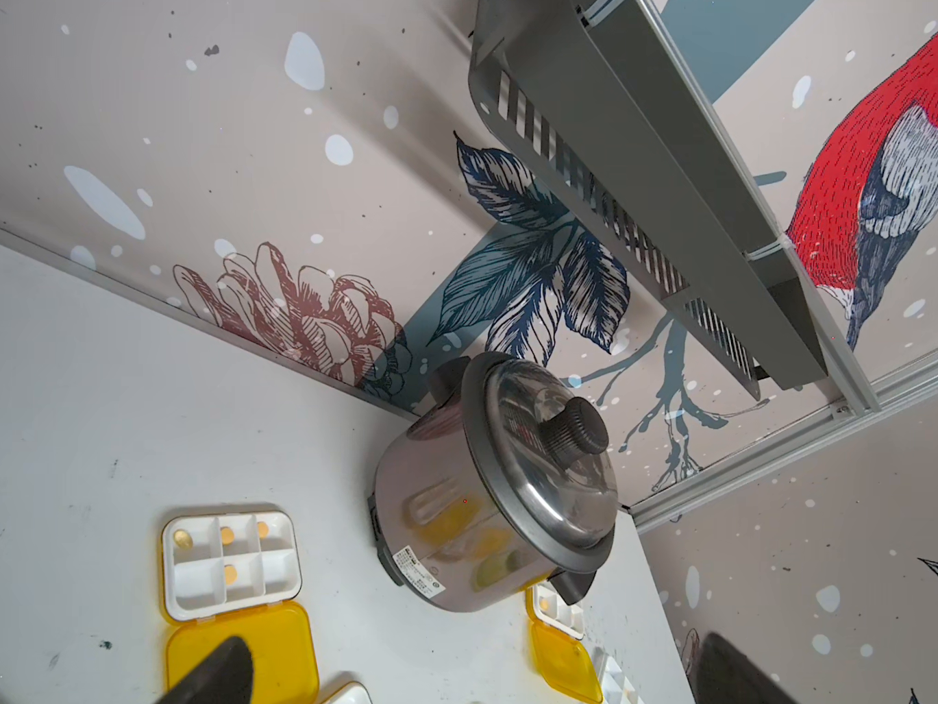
Q1. A lid slides in horizontally and hides the orange-yellow lid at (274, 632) only after hiding the rice cooker. From which side of the image does it enter: left or right?
A1. Right

Q2. Rotate this picture by 180°. Which side is the orange-yellow lid on relative to the rice cooker, left or right?
A2. Right

Q3. If rows were numbered upward starting from the bottom edge, which of the orange-yellow lid or the rice cooker would be in a higher-numbered row?
A3. The rice cooker

